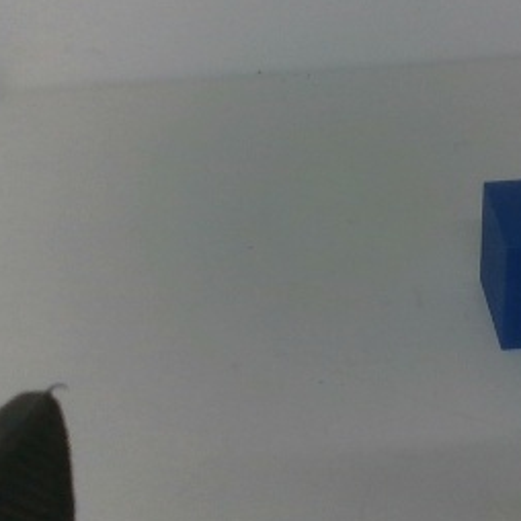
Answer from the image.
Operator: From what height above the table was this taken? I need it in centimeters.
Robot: 24.9
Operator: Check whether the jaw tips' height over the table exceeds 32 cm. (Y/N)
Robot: N
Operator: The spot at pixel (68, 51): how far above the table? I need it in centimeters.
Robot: 2.2
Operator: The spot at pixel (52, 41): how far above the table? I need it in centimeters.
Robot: 3.0
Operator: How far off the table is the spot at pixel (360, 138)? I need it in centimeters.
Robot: 0.0
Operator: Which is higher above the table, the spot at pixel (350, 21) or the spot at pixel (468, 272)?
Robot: spot at pixel (350, 21)
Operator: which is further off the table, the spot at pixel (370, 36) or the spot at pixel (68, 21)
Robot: spot at pixel (68, 21)
